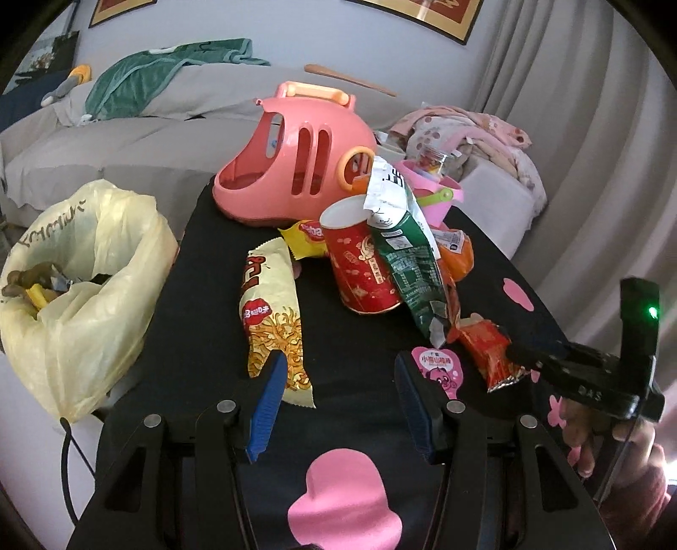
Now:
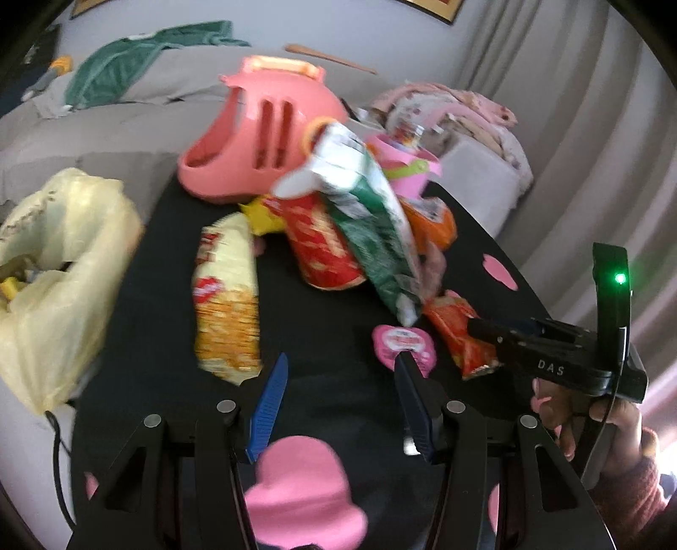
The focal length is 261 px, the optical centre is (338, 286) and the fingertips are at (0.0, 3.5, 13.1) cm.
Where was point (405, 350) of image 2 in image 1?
[438, 369]
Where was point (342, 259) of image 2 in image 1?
[383, 286]
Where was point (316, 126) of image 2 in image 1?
[350, 154]
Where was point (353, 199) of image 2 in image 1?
[399, 232]
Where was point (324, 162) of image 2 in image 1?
[378, 199]
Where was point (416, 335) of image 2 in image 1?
[446, 355]
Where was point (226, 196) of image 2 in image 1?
[263, 219]
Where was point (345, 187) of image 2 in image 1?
[393, 223]
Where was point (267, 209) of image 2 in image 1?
[305, 234]
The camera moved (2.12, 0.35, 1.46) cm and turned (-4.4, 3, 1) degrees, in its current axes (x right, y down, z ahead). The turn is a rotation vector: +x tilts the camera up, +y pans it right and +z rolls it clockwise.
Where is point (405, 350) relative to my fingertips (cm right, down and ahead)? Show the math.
In image 1: (438, 369)
Lens distortion: too large to triangulate
Estimated depth ≈ 18.6 cm
Right of the camera ≈ 4.9 cm
Down from the camera ≈ 4.8 cm
From the fingertips = (right, down, depth) − fingertips = (4.9, 4.8, 18.6) − (0.0, 3.5, 13.1) = (4.9, 1.3, 5.5) cm
Would closing now pinch that exact spot? no
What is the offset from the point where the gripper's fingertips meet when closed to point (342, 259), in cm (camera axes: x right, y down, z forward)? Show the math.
In image 1: (383, 286)
Lens distortion: small
Corrected for the turn = (383, 286) rotated by (4.4, -3, -1) degrees = (369, 265)
Parallax in x = 369 − 342 = 27 px
Pixels from centre = 369 − 338 = 31 px
Depth = (focal length × move right − pixels from centre × move ahead) ÷ parallax = (261 × 2.12 − 31 × 1.46) ÷ 27 = (553.32 − 45.26) ÷ 27 = 508.06 ÷ 27 = 18.8 cm
Right of the camera = (x − centre x) × depth ÷ focal length = (342 − 338) × 18.8 ÷ 261 = 0.3 cm
Down from the camera = (y − centre y) × depth ÷ focal length = (259 − 286) × 18.8 ÷ 261 = -1.9 cm
From the fingertips = (right, down, depth) − fingertips = (0.3, -1.9, 18.8) − (0.0, 3.5, 13.1) = (0.3, -5.4, 5.7) cm
Would closing now pinch that exact spot? no
